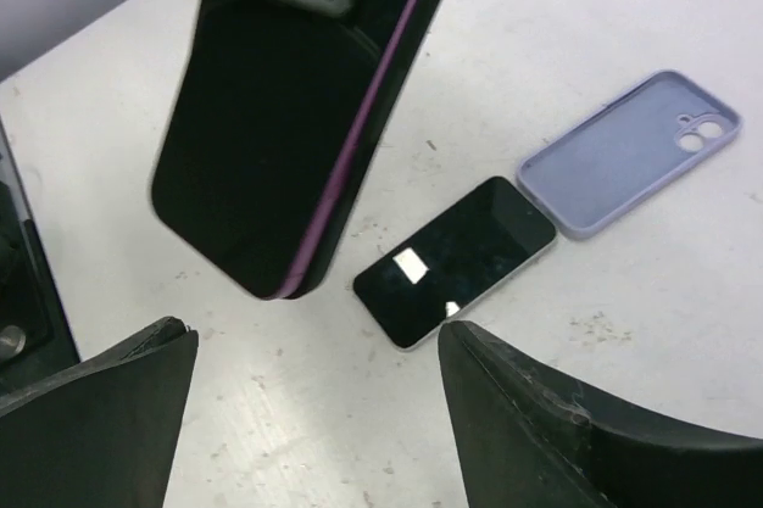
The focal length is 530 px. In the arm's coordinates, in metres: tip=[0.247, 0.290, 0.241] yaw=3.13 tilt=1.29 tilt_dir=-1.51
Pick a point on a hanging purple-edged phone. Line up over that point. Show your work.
Hanging purple-edged phone: pixel (282, 129)
Going straight down, the gripper lands at: (405, 424)
Gap right in the image ≈ -0.004 m
Gap up in the image ≈ 0.053 m
Image right, in the arm's axes = (cos(yaw), sin(yaw)) = (cos(3.13), sin(3.13)) = (-1.000, 0.012)
Image up, in the arm's axes = (-sin(yaw), cos(yaw)) = (-0.012, -1.000)
Move = gap right × image right + gap up × image up = -0.004 × (-1.000, 0.012) + 0.053 × (-0.012, -1.000) = (0.003, -0.053) m
Target = tip + move = (0.247, 0.290) + (0.003, -0.053) = (0.250, 0.237) m
Length of the move = √(0.003² + (-0.053)²) = 0.053 m
Lined up before the move (within 0.02 m)? 0.053 ≥ 0.02, so no
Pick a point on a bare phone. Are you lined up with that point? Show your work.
Bare phone: pixel (456, 262)
Going straight down, the gripper lands at: (405, 424)
Gap right in the image ≈ 0.046 m
Gap up in the image ≈ 0.113 m
Image right, in the arm's axes = (cos(yaw), sin(yaw)) = (cos(3.13), sin(3.13)) = (-1.000, 0.012)
Image up, in the arm's axes = (-sin(yaw), cos(yaw)) = (-0.012, -1.000)
Move = gap right × image right + gap up × image up = 0.046 × (-1.000, 0.012) + 0.113 × (-0.012, -1.000) = (-0.047, -0.112) m
Target = tip + move = (0.247, 0.290) + (-0.047, -0.112) = (0.200, 0.178) m
Length of the move = √((-0.047)² + (-0.112)²) = 0.121 m
Lined up (within 0.02 m)? 0.121 ≥ 0.02, so no
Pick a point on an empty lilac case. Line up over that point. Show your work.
Empty lilac case: pixel (629, 154)
Going straight down, the gripper lands at: (405, 424)
Gap right in the image ≈ 0.180 m
Gap up in the image ≈ 0.188 m
Image right, in the arm's axes = (cos(yaw), sin(yaw)) = (cos(3.13), sin(3.13)) = (-1.000, 0.012)
Image up, in the arm's axes = (-sin(yaw), cos(yaw)) = (-0.012, -1.000)
Move = gap right × image right + gap up × image up = 0.180 × (-1.000, 0.012) + 0.188 × (-0.012, -1.000) = (-0.182, -0.186) m
Target = tip + move = (0.247, 0.290) + (-0.182, -0.186) = (0.065, 0.104) m
Length of the move = √((-0.182)² + (-0.186)²) = 0.260 m
Lined up before the move (within 0.02 m)? 0.260 ≥ 0.02, so no
